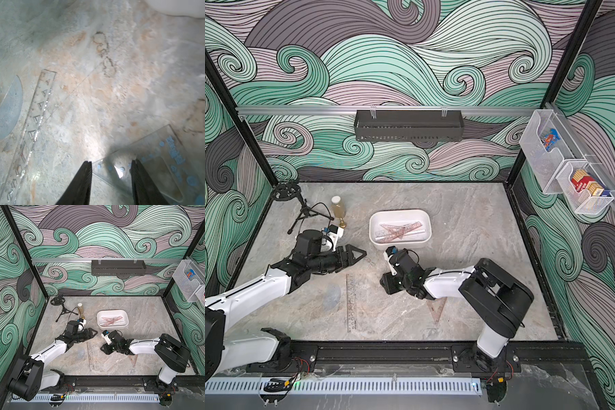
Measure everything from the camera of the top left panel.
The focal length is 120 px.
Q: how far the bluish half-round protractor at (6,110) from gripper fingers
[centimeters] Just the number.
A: 19.9
